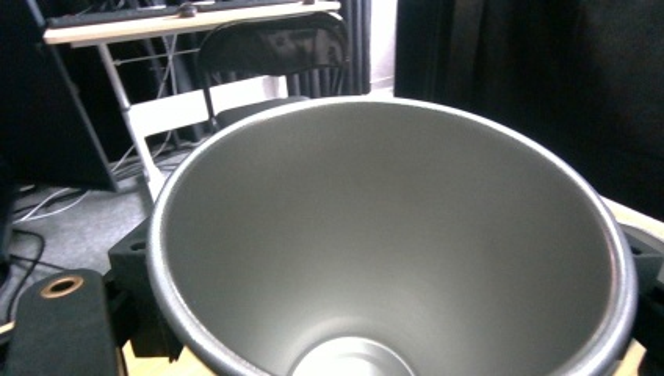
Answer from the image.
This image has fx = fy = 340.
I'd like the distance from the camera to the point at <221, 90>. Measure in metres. 1.628 metres
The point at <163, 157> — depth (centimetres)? 187.9 centimetres
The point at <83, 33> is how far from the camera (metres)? 1.042 metres
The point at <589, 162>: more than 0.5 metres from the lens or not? yes
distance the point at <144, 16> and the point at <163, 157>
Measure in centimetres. 86.6 centimetres
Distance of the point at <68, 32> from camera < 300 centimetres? yes
